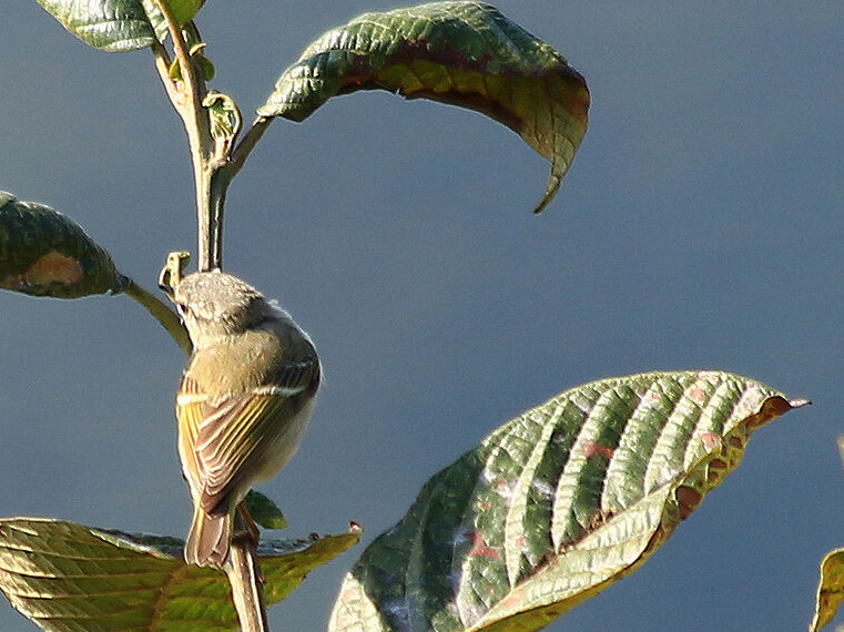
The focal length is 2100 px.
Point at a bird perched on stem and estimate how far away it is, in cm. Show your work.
Position in the image: (236, 400)
Edge pixels: (221, 564), (247, 285)
Size in pixels = sqrt((247 - 221)**2 + (564 - 285)**2) = 280 px
True size ~ 9.3 cm
Distance = focal length * true size / size in pixels = 2100 * 9.3 / 280 = 69.8 cm
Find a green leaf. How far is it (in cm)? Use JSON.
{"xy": [542, 515], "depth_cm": 55.6}
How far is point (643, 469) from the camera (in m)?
0.556
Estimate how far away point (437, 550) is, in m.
0.555
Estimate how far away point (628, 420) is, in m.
0.565
